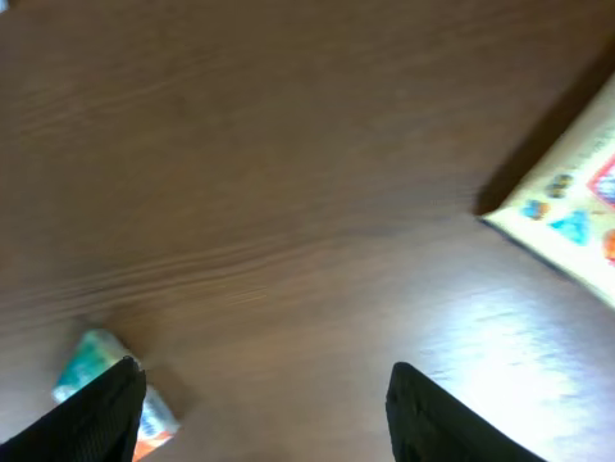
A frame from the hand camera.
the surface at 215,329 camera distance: 15.2 inches
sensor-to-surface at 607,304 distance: 15.9 inches
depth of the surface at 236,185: 14.3 inches
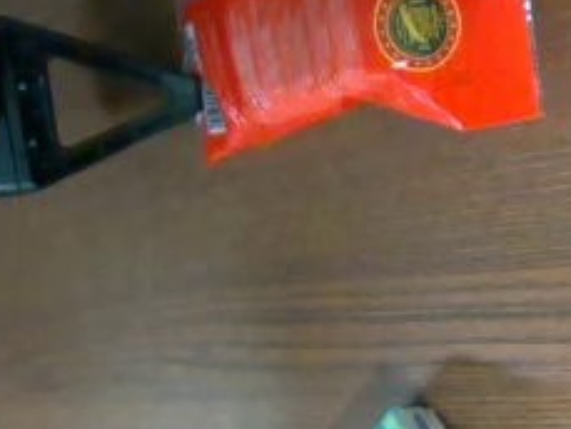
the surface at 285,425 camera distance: 14.5 inches
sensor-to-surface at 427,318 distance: 12.3 inches
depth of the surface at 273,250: 14.1 inches
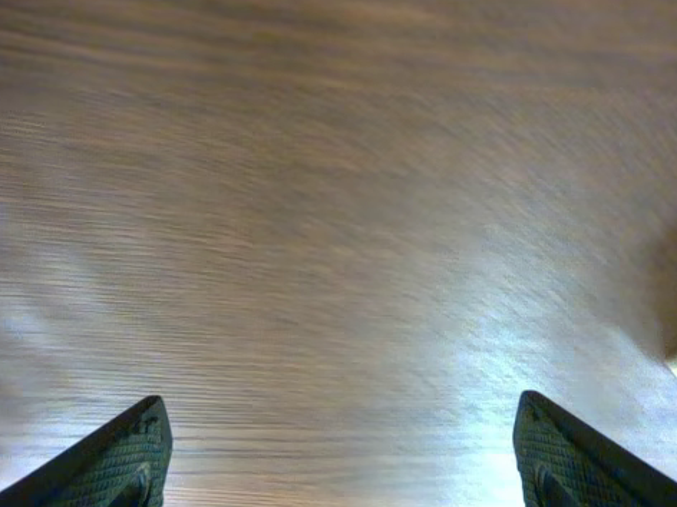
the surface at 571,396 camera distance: 7.3 inches
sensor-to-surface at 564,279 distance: 6.4 inches
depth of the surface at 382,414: 7.5 inches
